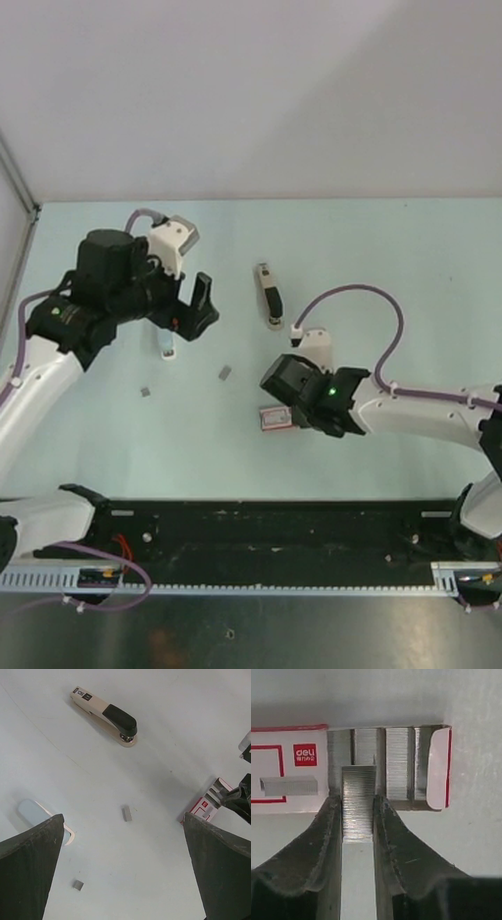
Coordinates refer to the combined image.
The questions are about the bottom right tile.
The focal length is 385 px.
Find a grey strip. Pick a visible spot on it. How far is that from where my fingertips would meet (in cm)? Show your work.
Where the fingertips would meet: pixel (359, 807), depth ≈ 14.9 cm
Grey strip: pixel (358, 805), depth ≈ 16.5 cm
Forward = object depth - fingertip depth = 16.5 - 14.9 = 1.6 cm
Right of the fingertips ≈ -0.1 cm
Down from the fingertips ≈ 0.1 cm
Total distance = √(forward² + right² + down²) = √(1.6² + (-0.1)² + 0.1²) = 1.6 cm
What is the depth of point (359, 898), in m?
0.196
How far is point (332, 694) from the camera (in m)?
0.171
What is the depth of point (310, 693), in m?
0.171
